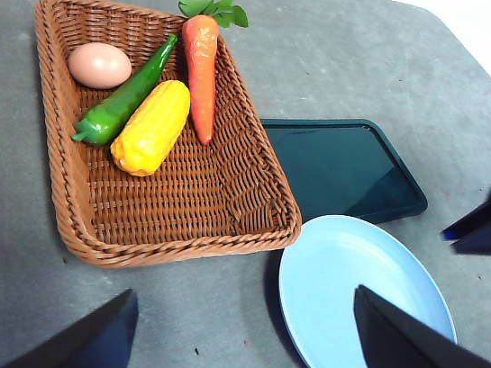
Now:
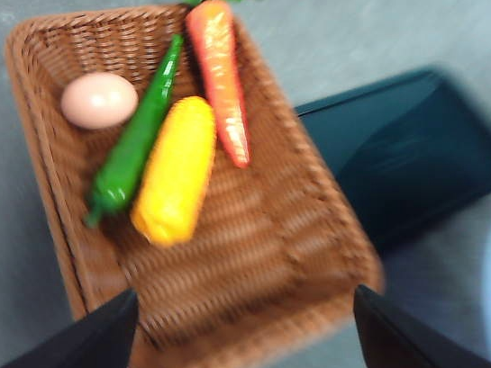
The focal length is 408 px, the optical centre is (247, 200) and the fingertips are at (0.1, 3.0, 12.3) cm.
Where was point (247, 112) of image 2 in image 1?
[216, 106]
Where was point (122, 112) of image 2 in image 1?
[117, 79]
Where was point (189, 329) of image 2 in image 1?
[137, 240]
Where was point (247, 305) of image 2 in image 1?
[189, 237]
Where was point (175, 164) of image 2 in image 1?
[155, 115]
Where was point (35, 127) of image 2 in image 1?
[50, 63]
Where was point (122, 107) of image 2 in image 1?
[118, 75]
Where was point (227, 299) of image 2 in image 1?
[173, 229]
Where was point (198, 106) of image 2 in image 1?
[180, 85]
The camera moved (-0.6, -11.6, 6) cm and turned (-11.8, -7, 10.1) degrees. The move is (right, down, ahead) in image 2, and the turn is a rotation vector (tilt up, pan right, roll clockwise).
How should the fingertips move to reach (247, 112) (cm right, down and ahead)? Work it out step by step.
Match in image 1: (216, 106)
Lens distortion: small
Without the rotation = (216, 106) rotated by (11.8, 7, -10.1) degrees = (241, 16)
Shift in y = 16 - 112 = -96 px
Pixels from centre = 16 - 200 = -184 px
Depth = (focal length * move down - pixels from centre * move ahead) / shift = (408 * (-11.6) - (-184) * 6) / (-96) = (-4732.8 - (-1104)) / (-96) = -3628.8 / (-96) = 37.8 cm
Right of the camera = (x - centre x) * depth / focal length = (247 - 247) * 37.8 / 408 = 0.0 cm
Down from the camera = (y - centre y) * depth / focal length = (112 - 200) * 37.8 / 408 = -8.2 cm
Offset = (right, down, depth) - fingertips = (0.0, -8.2, 37.8) - (0.1, 3.0, 12.3) = (-0.1, -11.2, 25.5) cm
Between the fingers? no
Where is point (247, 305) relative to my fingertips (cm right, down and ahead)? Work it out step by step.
Match in image 1: (189, 237)
Lens distortion: small
Without the rotation = (189, 237) rotated by (11.8, 7, -10.1) degrees = (239, 158)
Shift in y = 158 - 305 = -147 px
Pixels from centre = 158 - 200 = -42 px
Depth = (focal length * move down - pixels from centre * move ahead) / shift = (408 * (-11.6) - (-42) * 6) / (-147) = (-4732.8 - (-252)) / (-147) = -4480.8 / (-147) = 30.5 cm
Right of the camera = (x - centre x) * depth / focal length = (247 - 247) * 30.5 / 408 = 0.0 cm
Down from the camera = (y - centre y) * depth / focal length = (305 - 200) * 30.5 / 408 = 7.8 cm
Offset = (right, down, depth) - fingertips = (0.0, 7.8, 30.5) - (0.1, 3.0, 12.3) = (-0.1, 4.8, 18.2) cm
Between the fingers? no
